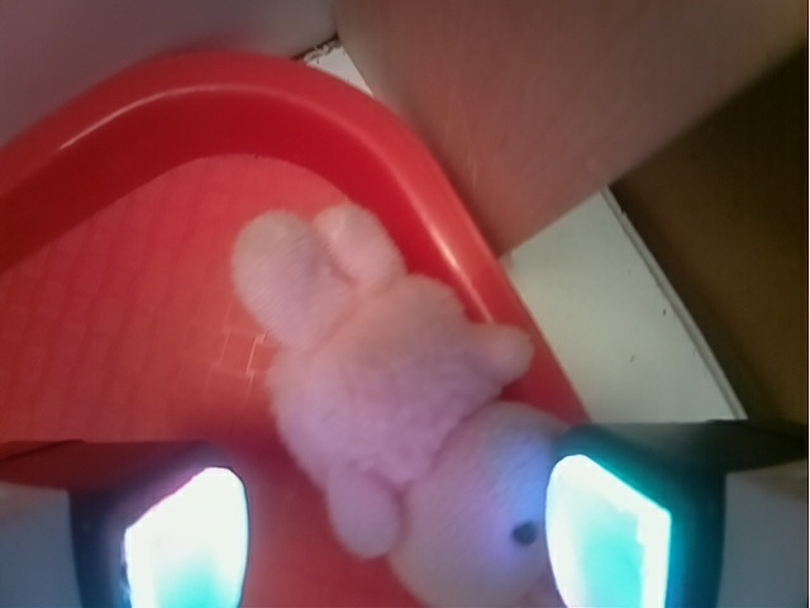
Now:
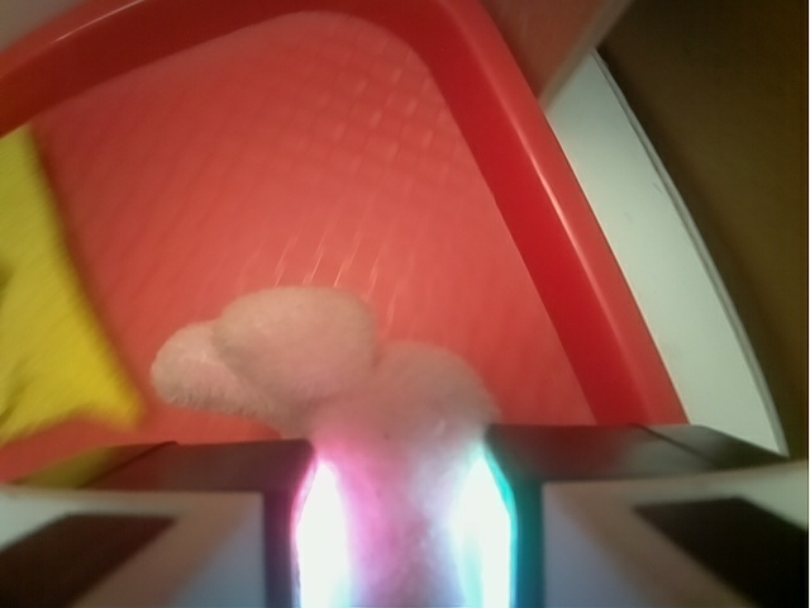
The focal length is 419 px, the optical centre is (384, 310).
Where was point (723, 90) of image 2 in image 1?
[754, 219]
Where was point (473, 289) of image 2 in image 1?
hidden
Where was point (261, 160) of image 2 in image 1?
[166, 378]
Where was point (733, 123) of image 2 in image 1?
[767, 259]
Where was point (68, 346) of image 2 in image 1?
out of view
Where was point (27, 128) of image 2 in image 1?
out of view
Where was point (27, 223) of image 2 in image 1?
out of view
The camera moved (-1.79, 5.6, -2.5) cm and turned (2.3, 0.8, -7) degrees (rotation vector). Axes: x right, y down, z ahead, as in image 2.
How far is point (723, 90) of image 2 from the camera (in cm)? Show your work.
In image 1: (754, 219)
Lens distortion: too large to triangulate
Estimated depth ~ 10.7 cm
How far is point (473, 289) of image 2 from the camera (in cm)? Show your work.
In image 1: hidden, so can't triangulate
Estimated depth ~ 12.0 cm
